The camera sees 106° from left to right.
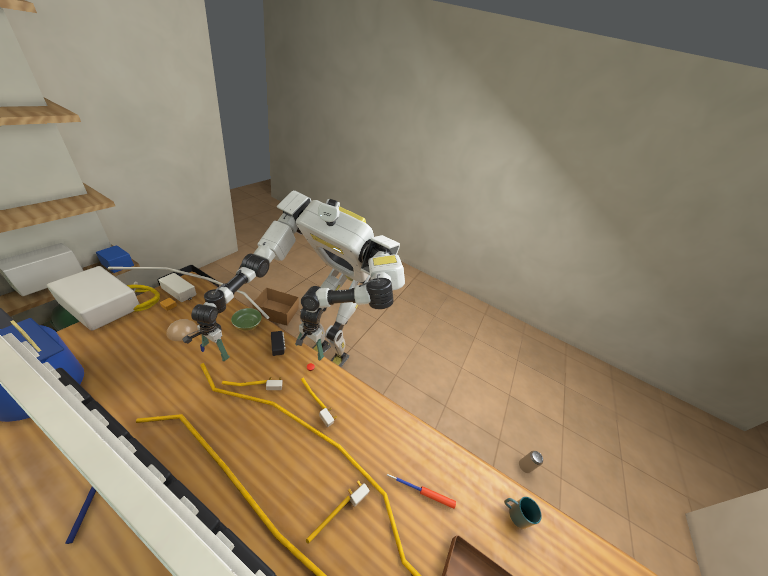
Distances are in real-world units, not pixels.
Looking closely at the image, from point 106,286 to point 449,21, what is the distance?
119.15 inches

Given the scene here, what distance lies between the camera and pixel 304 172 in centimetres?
382.1

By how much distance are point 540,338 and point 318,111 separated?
354.6 centimetres

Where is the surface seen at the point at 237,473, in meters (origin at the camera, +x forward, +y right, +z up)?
(1.084, -0.549, -0.695)

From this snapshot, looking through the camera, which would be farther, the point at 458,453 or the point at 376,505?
the point at 458,453

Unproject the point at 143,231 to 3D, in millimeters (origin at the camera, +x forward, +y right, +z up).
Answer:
(2288, -1902, 447)

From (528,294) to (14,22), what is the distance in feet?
13.05

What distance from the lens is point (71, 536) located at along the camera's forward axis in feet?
2.85

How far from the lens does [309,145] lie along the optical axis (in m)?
3.58

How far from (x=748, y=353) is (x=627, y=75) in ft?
8.15

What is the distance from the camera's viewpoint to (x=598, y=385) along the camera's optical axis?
9.150 ft

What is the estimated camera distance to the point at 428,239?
133.69 inches

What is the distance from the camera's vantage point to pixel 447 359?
104.30 inches

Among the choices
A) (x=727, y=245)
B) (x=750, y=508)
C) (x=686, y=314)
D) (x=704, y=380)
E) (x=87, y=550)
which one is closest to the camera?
(x=87, y=550)

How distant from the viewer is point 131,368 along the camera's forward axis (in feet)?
4.25

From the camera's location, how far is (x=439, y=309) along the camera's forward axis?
316.3cm

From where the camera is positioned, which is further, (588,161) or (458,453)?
(588,161)

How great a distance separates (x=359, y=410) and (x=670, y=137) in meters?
2.80

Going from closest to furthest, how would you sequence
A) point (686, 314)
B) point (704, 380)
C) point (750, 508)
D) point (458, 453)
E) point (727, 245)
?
point (458, 453) → point (750, 508) → point (727, 245) → point (686, 314) → point (704, 380)

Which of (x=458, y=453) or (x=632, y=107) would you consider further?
(x=632, y=107)

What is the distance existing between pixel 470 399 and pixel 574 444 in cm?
84.4

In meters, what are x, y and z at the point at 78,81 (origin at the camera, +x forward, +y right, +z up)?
(1.634, -1.726, 1.167)

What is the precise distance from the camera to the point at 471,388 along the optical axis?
8.075ft
